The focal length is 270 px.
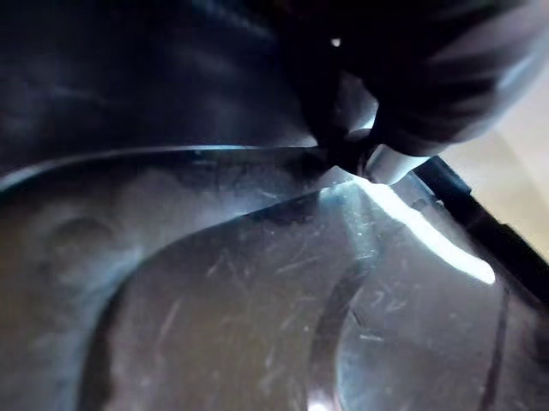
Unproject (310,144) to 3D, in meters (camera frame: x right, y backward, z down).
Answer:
(0.011, -0.096, -0.027)

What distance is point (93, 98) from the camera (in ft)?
0.20

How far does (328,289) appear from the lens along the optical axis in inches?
3.26

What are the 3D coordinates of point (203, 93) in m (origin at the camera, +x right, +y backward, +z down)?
(-0.022, -0.076, -0.036)

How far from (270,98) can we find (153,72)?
3.4 centimetres

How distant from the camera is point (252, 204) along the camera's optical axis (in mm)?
82

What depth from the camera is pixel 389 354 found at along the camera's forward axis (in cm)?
8.2

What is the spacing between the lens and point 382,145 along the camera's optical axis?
0.07m

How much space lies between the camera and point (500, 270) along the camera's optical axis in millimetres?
131

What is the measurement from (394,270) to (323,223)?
3.2 centimetres

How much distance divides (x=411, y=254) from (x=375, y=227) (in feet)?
0.06

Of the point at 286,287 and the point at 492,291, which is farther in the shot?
the point at 492,291

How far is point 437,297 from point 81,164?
121 mm

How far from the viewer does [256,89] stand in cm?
8.4

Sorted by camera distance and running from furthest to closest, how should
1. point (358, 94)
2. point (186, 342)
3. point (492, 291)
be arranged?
point (492, 291) > point (358, 94) > point (186, 342)

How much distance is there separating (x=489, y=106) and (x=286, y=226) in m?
0.06

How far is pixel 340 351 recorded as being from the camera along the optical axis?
7.5 cm

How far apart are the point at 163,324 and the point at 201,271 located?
0.047 feet

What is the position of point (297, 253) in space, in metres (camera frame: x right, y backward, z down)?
(0.005, -0.083, 0.010)

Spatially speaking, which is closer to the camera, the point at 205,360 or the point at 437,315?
the point at 205,360

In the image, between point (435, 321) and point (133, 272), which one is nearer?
point (133, 272)

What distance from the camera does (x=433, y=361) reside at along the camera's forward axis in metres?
0.09

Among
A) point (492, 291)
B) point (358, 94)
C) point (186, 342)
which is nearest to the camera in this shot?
point (186, 342)
